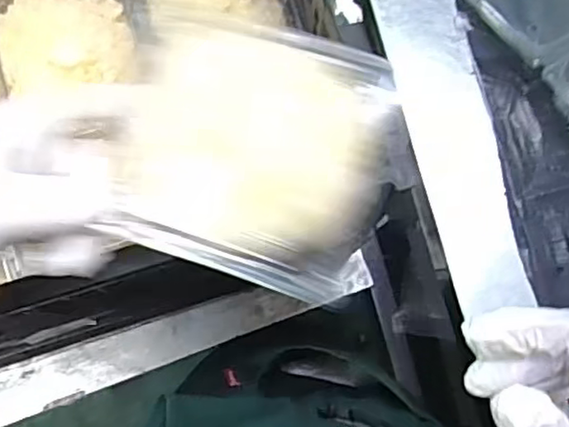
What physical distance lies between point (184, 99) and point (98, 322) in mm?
311

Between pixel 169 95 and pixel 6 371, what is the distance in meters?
0.593

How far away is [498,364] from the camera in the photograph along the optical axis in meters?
0.313

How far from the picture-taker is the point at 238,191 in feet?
1.033

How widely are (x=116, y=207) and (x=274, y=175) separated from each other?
7.8 centimetres

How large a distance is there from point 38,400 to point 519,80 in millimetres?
646

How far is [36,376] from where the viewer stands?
78.2 cm

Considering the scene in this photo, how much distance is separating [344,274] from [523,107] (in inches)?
12.45

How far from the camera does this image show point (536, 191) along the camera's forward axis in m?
0.569

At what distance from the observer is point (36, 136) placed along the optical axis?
1.011 feet

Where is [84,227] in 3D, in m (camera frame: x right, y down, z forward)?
(-0.096, 0.007, 0.313)

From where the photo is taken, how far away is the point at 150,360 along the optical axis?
789 mm

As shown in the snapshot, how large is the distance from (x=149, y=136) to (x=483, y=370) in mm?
202

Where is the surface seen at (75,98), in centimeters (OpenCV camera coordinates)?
(-10.1, -5.5, 31.7)

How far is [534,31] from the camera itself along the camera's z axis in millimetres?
574

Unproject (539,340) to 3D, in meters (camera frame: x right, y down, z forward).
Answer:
(0.116, 0.058, 0.287)

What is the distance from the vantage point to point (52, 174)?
0.309 meters

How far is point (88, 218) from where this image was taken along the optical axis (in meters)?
0.312
